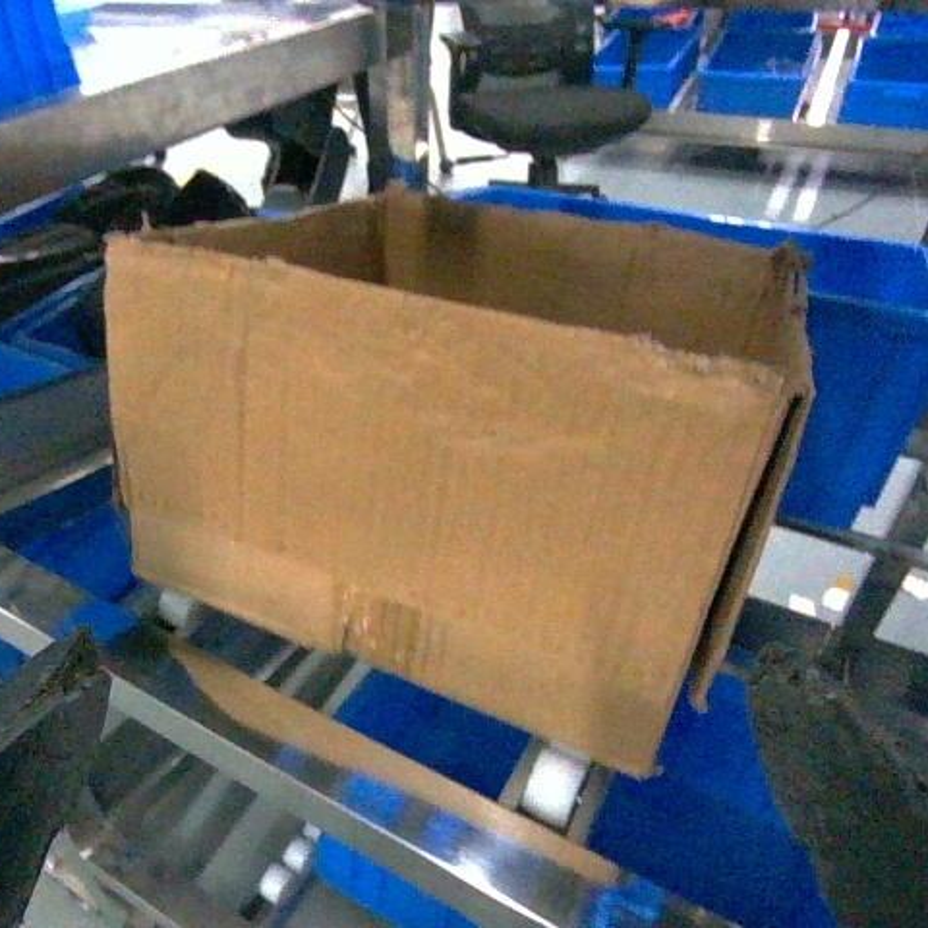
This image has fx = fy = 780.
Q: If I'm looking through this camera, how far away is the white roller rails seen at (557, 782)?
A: Relative to the camera, the white roller rails seen at (557, 782) sits at a depth of 35.9 cm.
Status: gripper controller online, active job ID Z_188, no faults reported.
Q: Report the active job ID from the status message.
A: The active job ID is Z_188.
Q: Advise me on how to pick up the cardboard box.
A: Grip it gently by a side wall or support it from below, since the worn cardboard could bend or tear.
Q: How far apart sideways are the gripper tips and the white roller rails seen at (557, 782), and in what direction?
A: The lateral shift required before the jaws line up with the white roller rails seen at (557, 782) is 8.3 cm to the right.
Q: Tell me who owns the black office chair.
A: Can't tell from the photo.
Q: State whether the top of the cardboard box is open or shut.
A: The top of the cardboard box is open.
